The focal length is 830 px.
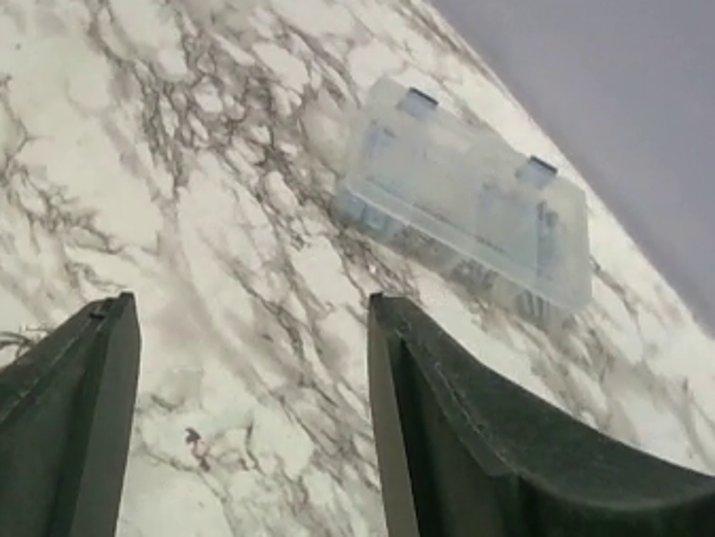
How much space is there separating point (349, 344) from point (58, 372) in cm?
43.6

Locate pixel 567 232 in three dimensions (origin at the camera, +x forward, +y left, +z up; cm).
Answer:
(67.5, -16.5, 2.9)

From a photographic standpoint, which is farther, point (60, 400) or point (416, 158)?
point (416, 158)

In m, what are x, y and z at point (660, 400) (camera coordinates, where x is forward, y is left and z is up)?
(0.669, -0.232, -0.100)

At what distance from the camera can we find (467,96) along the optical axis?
2.599ft

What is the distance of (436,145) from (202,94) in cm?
20.0

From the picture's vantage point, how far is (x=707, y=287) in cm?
76.8

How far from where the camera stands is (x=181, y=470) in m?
0.43

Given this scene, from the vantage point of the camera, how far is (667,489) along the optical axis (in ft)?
0.22

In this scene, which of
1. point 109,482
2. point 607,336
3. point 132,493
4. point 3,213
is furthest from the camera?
point 607,336

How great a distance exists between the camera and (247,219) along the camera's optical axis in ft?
1.82

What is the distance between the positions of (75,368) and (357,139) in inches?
22.14

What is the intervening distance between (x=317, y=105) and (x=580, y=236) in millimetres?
234

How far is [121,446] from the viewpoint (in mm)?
134

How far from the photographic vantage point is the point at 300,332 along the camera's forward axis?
0.52 metres

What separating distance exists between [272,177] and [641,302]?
348 mm

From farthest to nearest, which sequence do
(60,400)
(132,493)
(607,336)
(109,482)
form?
(607,336) → (132,493) → (109,482) → (60,400)

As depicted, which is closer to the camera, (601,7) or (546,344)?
(546,344)

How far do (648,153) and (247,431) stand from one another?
48.8cm

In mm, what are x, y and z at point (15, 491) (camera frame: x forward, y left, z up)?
(84, 35, -23)

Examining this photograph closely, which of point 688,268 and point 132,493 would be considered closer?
point 132,493

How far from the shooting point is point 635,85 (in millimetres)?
763

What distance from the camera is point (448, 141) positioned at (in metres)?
0.69
